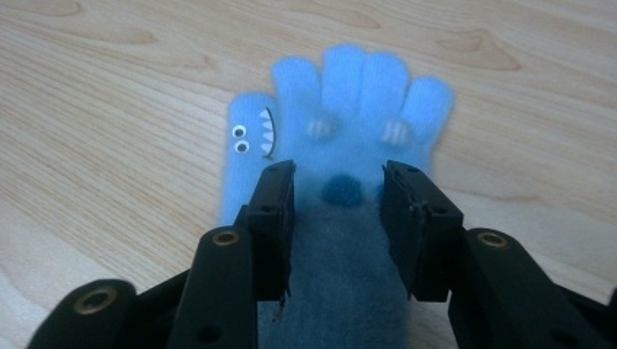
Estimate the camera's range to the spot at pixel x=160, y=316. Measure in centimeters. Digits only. 6.3
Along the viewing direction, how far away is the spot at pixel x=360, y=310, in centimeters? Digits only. 7.8
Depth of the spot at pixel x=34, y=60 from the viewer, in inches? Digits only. 6.0
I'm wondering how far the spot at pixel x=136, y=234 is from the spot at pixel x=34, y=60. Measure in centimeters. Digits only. 11.2
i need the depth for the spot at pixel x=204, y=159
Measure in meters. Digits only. 0.127
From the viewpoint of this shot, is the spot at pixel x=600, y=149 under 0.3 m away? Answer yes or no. Yes.
